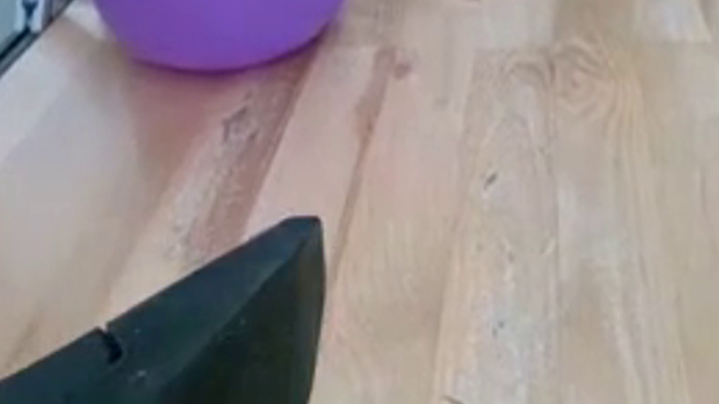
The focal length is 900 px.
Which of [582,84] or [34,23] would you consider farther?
[34,23]

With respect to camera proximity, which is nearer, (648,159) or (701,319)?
(701,319)

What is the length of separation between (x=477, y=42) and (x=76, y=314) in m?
0.271

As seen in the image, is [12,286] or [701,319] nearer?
[701,319]

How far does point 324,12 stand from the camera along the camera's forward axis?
1.742 ft

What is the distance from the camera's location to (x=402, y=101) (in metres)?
0.489

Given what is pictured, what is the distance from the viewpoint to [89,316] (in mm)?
390

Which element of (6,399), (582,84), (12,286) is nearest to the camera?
(6,399)

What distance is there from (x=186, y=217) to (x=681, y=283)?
8.85 inches

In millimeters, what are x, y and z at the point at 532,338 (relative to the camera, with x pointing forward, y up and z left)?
(351, -53, -68)

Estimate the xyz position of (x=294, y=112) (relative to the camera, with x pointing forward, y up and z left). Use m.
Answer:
(0.490, 0.049, 0.034)

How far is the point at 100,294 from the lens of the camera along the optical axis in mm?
399

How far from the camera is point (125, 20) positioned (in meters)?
0.507

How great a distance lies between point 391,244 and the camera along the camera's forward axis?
400 millimetres

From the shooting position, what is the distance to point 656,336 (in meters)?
0.345

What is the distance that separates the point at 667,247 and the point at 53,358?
0.345 metres

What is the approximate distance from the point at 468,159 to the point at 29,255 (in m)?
0.205

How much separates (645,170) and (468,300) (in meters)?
0.119

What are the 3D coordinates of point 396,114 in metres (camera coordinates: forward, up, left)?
(0.478, 0.047, -0.021)

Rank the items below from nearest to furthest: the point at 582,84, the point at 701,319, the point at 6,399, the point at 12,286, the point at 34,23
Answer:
the point at 6,399 < the point at 701,319 < the point at 12,286 < the point at 582,84 < the point at 34,23

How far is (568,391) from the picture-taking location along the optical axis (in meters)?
0.330

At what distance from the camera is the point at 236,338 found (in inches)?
3.19

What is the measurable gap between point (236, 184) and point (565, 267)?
0.545 ft
